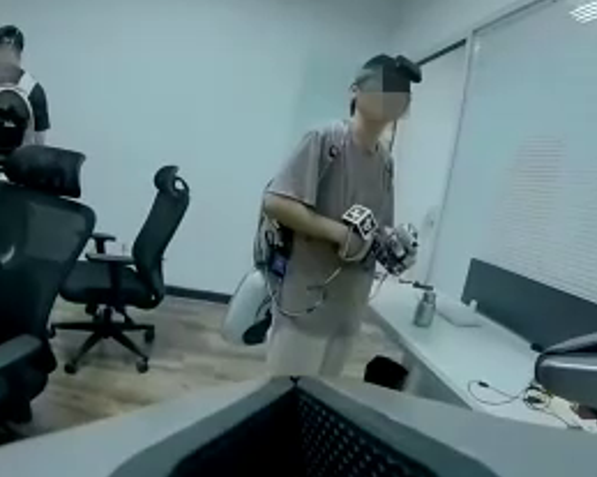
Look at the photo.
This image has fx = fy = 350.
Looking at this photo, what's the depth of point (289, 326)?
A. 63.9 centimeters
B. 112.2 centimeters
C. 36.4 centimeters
B
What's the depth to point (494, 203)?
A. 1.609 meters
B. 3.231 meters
A
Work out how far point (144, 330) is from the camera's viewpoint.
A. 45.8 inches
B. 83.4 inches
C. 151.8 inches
B
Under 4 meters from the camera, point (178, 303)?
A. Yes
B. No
A
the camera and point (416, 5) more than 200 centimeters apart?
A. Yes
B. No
A
